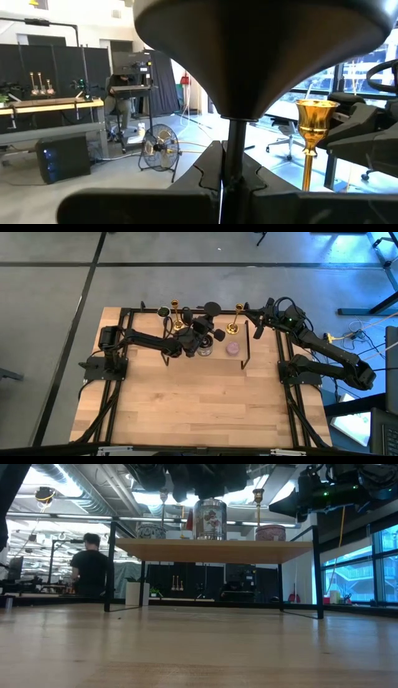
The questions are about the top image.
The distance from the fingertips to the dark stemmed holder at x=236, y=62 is 6 cm.
